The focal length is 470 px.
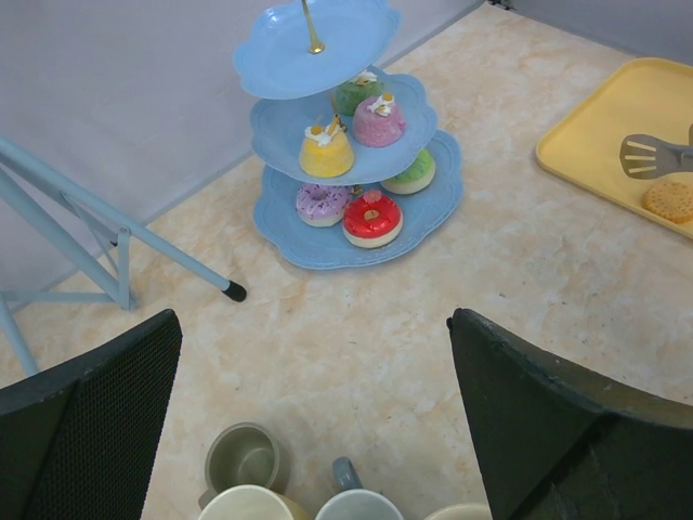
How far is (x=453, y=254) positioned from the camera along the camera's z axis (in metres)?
0.518

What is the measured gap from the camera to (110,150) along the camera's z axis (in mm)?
601

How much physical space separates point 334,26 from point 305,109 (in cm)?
11.0

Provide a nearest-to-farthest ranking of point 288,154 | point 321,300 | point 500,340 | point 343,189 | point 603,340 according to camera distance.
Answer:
point 500,340
point 603,340
point 288,154
point 321,300
point 343,189

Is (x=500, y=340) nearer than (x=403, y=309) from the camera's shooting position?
Yes

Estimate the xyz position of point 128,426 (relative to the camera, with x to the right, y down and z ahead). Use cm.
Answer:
(-5.0, 3.8, 10.4)

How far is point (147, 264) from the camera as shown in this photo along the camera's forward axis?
1.998 feet

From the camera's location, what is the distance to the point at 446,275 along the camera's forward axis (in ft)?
1.653

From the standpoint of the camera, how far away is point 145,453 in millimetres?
114

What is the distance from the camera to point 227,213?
0.630 meters

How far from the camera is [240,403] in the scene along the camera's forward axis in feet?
1.542

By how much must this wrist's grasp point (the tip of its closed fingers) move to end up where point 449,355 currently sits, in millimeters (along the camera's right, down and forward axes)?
(108, 72, 306)

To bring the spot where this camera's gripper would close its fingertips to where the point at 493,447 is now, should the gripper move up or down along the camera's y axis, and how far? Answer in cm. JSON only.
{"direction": "down", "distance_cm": 2.7}

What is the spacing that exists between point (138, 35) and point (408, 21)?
0.417 meters

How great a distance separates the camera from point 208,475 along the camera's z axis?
382mm

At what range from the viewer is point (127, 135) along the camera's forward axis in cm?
60.1

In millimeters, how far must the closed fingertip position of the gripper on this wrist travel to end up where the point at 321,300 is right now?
373

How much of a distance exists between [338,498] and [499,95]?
0.546 m

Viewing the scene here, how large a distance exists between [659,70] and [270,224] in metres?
0.519

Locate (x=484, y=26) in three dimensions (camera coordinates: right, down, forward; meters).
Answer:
(0.214, -0.363, 0.740)

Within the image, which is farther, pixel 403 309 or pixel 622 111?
pixel 622 111

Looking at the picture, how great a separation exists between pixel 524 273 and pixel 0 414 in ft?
1.581

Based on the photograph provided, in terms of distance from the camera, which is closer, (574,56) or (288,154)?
(288,154)

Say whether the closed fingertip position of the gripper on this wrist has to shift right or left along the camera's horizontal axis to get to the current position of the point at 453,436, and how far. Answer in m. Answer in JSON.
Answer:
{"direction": "right", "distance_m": 0.102}

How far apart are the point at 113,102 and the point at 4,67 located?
0.386 ft

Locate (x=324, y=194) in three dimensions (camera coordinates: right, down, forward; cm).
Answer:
(-2.8, -7.8, 56.2)

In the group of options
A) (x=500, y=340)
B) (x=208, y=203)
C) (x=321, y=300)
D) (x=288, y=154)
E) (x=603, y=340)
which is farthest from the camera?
(x=208, y=203)
